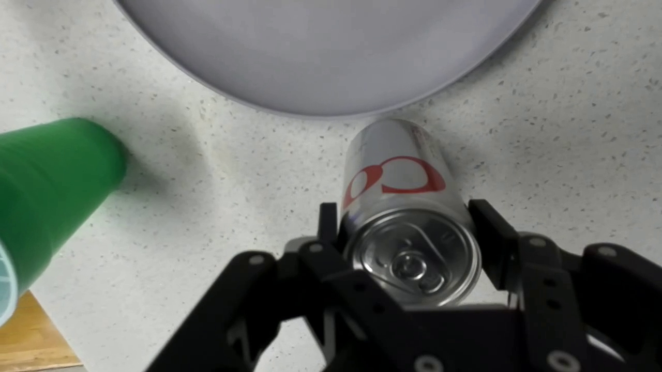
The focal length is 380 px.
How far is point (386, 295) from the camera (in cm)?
9.4
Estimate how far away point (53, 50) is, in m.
0.231
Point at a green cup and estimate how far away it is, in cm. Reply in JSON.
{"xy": [63, 160], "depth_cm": 20.3}
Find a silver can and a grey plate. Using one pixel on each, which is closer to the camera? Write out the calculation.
Silver can: pixel (407, 223), depth ~ 13.4 cm
Grey plate: pixel (311, 58), depth ~ 21.8 cm
Compare the depths: 13.4 < 21.8
Closer to the camera: silver can
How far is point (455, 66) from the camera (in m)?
0.210
